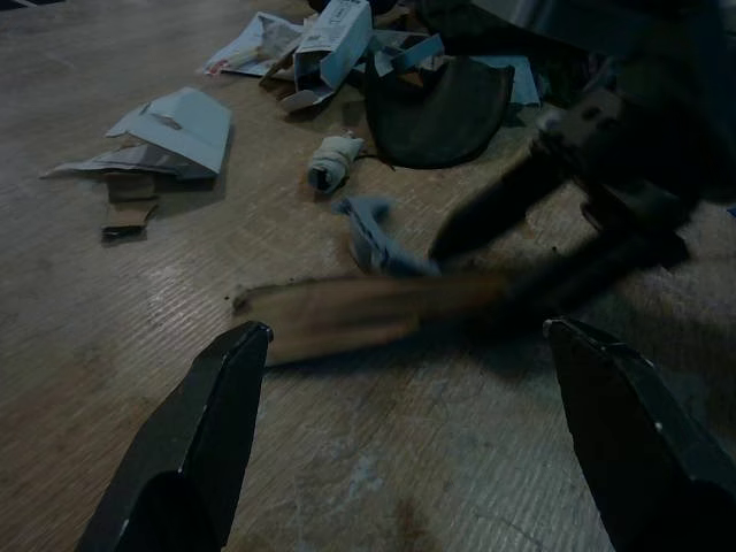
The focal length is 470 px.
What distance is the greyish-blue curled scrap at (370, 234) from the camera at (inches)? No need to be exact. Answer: ~9 inches
